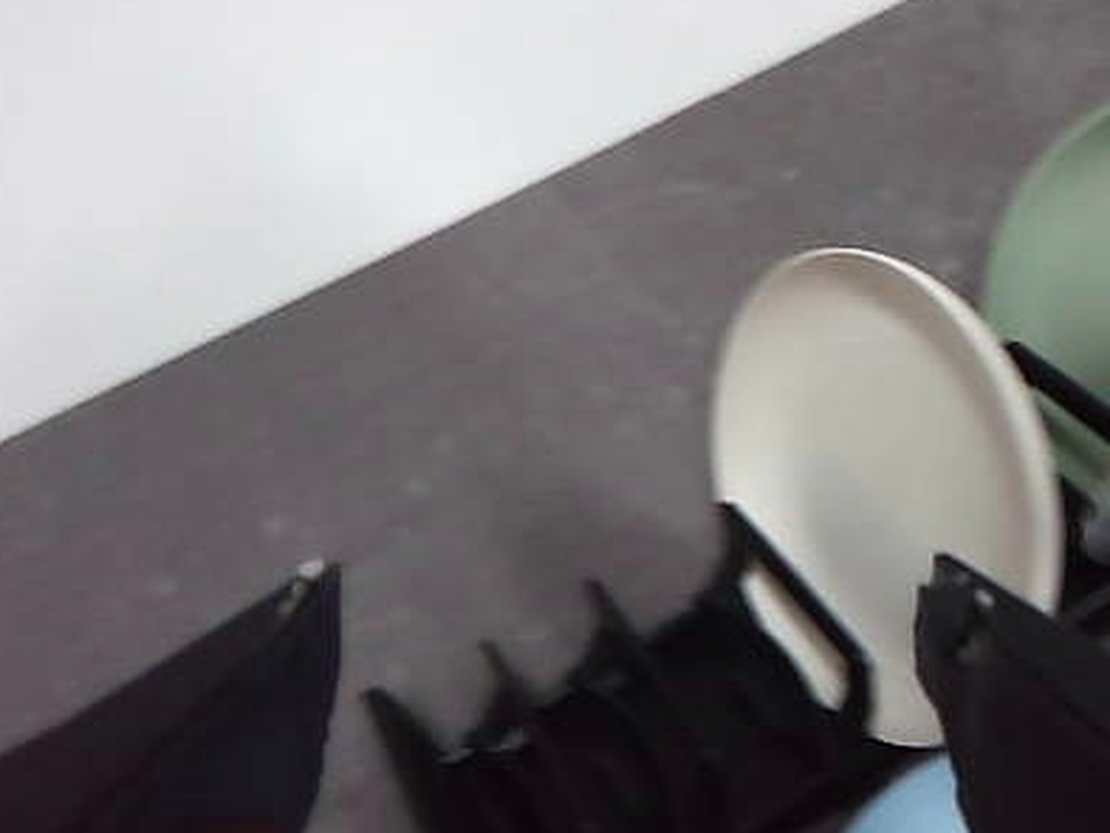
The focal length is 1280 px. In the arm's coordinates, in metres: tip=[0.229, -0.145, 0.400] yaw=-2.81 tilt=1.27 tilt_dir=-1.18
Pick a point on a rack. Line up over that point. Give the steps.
Rack: pixel (614, 797)
Spot straight below the gripper: below the picture
Gap right in the picture ~ -0.086 m
Gap up in the picture ~ 0.221 m
Picture right, in the arm's axes = (cos(yaw), sin(yaw)) = (cos(-2.81), sin(-2.81)) = (-0.946, -0.326)
Picture up, in the arm's axes = (-sin(yaw), cos(yaw)) = (0.326, -0.946)
Move = gap right * picture right + gap up * picture up = -0.086 * (-0.946, -0.326) + 0.221 * (0.326, -0.946) = (0.153, -0.181) m
New position = tip + move = (0.229, -0.145) + (0.153, -0.181) = (0.382, -0.326) m
Length of the move = sqrt(0.153**2 + (-0.181)**2) = 0.237 m
Lined up already (within 0.02 m)? 0.237 >= 0.02, so no
